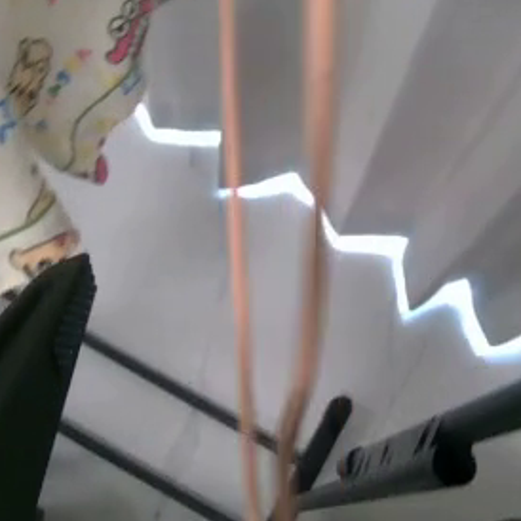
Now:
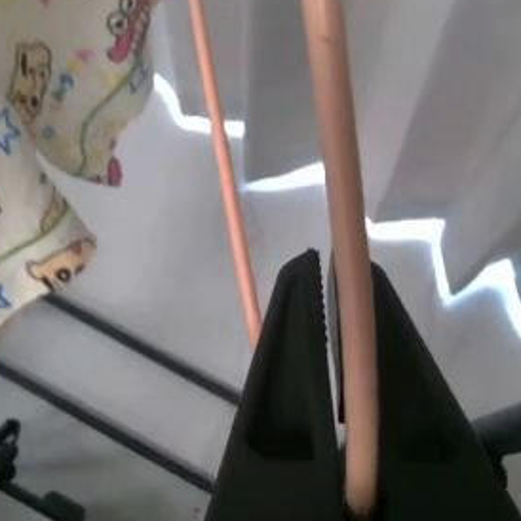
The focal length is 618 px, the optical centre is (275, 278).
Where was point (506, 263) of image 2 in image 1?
[464, 281]
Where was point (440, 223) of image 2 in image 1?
[403, 240]
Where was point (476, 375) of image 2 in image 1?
[433, 388]
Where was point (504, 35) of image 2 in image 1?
[472, 63]
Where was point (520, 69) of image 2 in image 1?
[484, 96]
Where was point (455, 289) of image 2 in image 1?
[413, 305]
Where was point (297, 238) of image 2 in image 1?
[265, 250]
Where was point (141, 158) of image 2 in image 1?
[113, 165]
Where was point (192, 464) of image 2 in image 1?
[157, 469]
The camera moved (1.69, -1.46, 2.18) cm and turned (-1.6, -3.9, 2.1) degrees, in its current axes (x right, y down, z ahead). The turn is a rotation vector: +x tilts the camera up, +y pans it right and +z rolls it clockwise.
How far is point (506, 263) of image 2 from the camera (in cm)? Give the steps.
Same point in image 1: (464, 281)
Lens distortion: small
Without the rotation = (464, 281) rotated by (1.6, 3.9, -2.1) degrees = (511, 256)
Parallax in y = 256 - 263 = -7 px, too small to triangulate
Depth by eye: about 108.9 cm
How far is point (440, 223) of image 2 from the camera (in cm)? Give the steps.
Same point in image 1: (403, 240)
Lens distortion: small
Without the rotation = (403, 240) rotated by (1.6, 3.9, -2.1) degrees = (446, 216)
Parallax in y = 216 - 223 = -7 px, too small to triangulate
Depth by eye: about 111.7 cm
